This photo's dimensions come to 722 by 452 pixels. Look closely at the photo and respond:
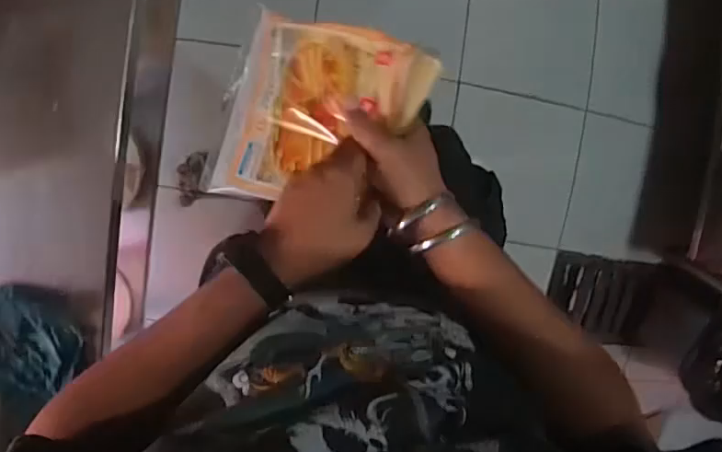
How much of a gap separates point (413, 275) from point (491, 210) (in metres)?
0.292

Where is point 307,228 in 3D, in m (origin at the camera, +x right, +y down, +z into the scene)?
(-0.042, 0.002, 0.442)

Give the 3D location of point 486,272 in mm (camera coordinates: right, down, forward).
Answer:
(104, 38, 455)

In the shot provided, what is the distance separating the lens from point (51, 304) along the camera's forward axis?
0.588 metres

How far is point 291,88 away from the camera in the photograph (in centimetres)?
56.9

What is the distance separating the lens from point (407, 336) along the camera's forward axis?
403 millimetres

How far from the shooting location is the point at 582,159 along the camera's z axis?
145.7 centimetres

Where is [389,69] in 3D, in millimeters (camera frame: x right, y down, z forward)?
(29, -139, 500)

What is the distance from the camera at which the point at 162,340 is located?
412 mm

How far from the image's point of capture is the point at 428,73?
18.55 inches

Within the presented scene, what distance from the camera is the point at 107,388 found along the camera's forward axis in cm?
39.9

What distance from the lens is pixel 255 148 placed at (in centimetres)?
59.8

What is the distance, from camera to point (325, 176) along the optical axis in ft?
1.504
